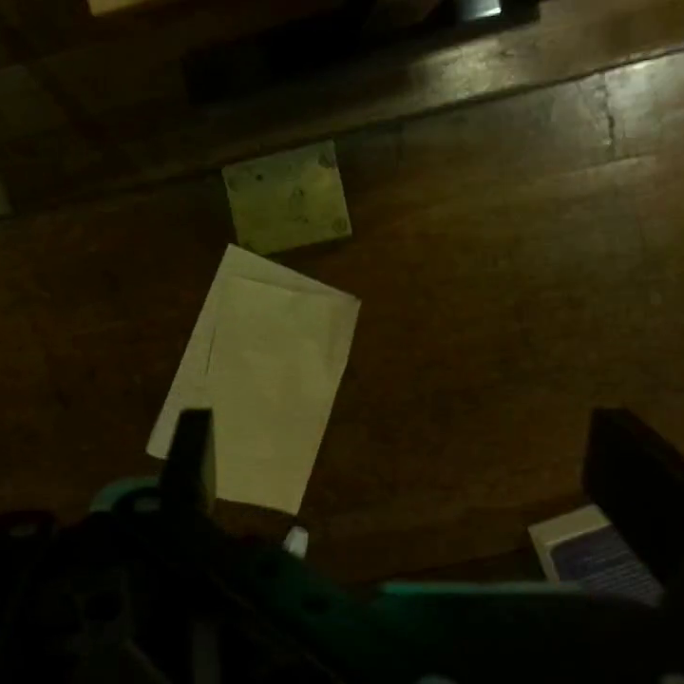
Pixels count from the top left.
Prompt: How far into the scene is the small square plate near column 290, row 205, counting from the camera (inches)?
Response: roughly 18.3 in

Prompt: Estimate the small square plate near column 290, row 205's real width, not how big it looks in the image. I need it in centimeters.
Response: roughly 7.6 cm

